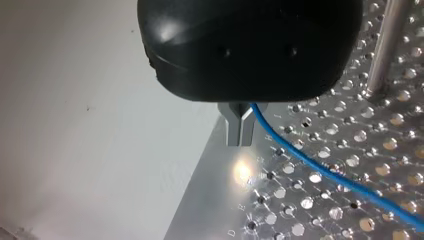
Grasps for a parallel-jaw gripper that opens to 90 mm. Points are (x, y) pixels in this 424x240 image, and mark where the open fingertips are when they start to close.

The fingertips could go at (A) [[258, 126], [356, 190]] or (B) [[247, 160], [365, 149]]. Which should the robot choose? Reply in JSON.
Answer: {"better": "A", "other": "slips"}

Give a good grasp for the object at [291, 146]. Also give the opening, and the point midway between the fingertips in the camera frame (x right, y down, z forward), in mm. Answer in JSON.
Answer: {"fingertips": [[256, 129], [357, 189]], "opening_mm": 86, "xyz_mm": [65, 20, 230]}

